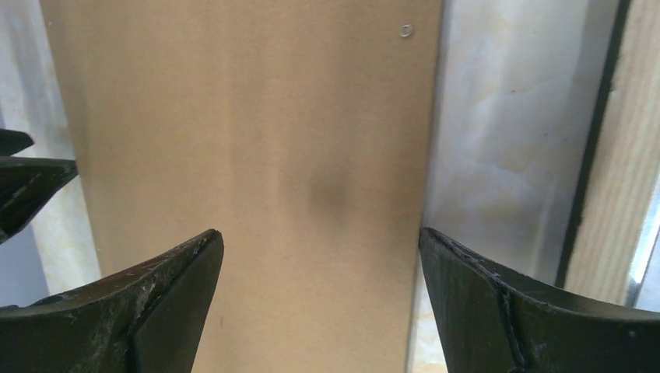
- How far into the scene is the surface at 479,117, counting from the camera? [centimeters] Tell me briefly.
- From the lens, the surface at 479,117 is about 12.6 cm away.
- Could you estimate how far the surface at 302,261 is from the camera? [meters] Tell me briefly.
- The surface at 302,261 is at a depth of 0.191 m.
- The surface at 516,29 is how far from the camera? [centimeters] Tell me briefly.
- From the lens, the surface at 516,29 is about 11.3 cm away.
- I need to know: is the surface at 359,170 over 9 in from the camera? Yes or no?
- no
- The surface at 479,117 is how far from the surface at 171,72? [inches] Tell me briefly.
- The distance from the surface at 171,72 to the surface at 479,117 is 7.1 in.
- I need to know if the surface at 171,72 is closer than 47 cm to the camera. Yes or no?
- yes
